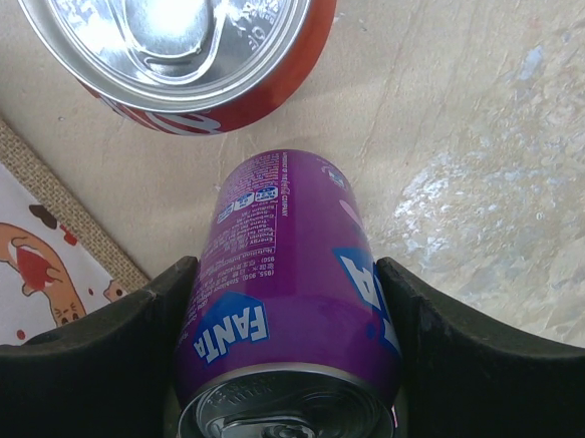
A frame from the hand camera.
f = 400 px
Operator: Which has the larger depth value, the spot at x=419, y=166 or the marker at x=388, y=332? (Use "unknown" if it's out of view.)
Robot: unknown
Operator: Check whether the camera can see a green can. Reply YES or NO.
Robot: NO
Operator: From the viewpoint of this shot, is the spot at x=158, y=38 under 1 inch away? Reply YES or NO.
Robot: NO
